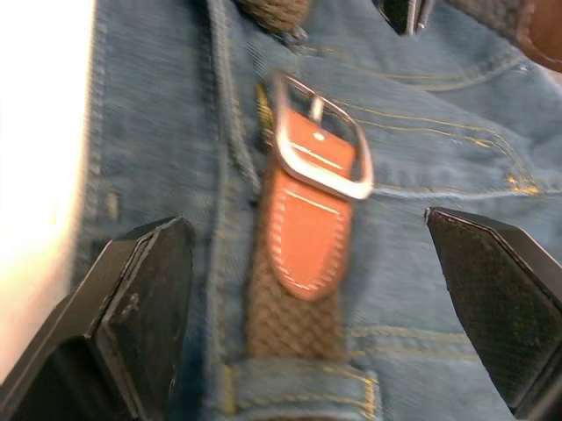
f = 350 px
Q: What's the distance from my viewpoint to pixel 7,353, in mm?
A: The depth is 83 mm.
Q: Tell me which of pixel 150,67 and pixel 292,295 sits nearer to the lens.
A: Pixel 292,295 is nearer the lens.
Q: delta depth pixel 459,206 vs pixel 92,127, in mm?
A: 62 mm farther.
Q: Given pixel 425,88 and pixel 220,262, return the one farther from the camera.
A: I'd go with pixel 425,88.
